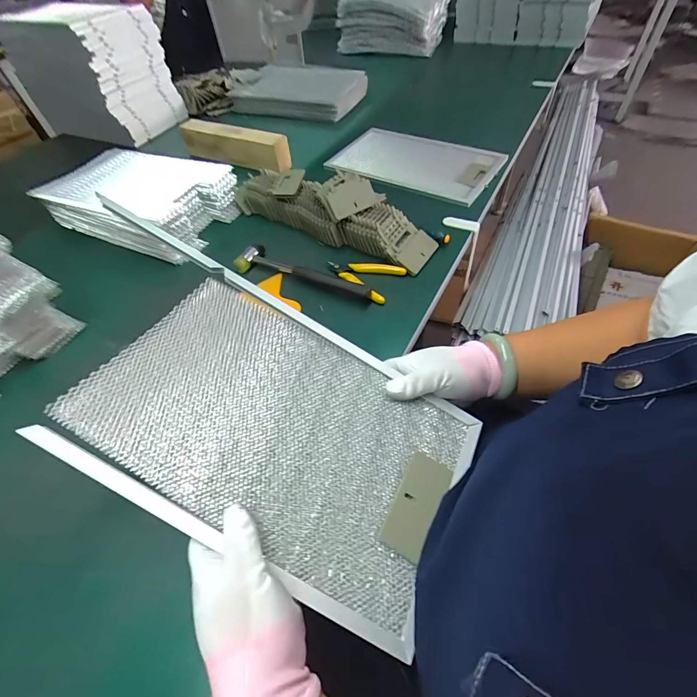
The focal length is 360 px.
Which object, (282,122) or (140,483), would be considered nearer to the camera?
(140,483)

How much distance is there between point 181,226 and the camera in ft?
2.028

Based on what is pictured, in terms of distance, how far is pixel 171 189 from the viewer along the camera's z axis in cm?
74.0

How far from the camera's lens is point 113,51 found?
809 millimetres

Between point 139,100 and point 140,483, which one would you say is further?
point 139,100

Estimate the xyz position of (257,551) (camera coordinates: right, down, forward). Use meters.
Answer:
(-0.063, 0.140, 0.251)

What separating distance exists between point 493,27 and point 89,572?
1807 mm

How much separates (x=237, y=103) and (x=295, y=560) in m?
1.151

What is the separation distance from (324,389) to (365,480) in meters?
0.102

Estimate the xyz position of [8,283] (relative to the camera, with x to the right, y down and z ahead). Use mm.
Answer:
(-420, -80, 447)

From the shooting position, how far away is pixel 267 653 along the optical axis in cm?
21.6

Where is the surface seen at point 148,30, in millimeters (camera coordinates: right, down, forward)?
(-471, -748, 852)

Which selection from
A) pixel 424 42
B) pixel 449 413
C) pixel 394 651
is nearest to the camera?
pixel 394 651

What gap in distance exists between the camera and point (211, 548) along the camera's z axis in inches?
10.42

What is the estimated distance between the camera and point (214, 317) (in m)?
0.397

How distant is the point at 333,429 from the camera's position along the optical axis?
35.5 centimetres

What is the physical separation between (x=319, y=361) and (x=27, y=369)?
0.430 m

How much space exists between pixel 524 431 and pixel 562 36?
1.478 m

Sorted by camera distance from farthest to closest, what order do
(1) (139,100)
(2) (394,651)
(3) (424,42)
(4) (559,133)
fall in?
(3) (424,42), (4) (559,133), (1) (139,100), (2) (394,651)

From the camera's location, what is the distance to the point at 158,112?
3.110 ft

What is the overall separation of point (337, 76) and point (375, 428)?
1069 millimetres

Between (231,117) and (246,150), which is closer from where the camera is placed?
(246,150)

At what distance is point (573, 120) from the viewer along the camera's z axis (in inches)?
40.66
